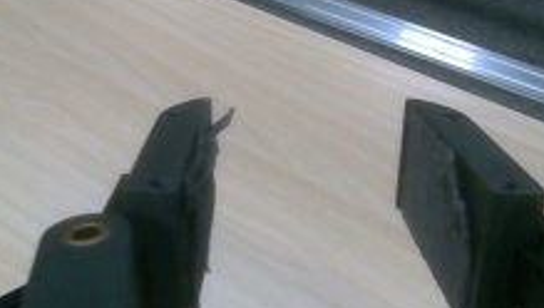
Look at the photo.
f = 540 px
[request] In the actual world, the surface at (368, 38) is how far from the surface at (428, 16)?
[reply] approx. 6.8 inches
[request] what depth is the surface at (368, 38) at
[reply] approx. 48.0 inches
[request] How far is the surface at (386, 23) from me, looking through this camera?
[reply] approx. 48.2 inches
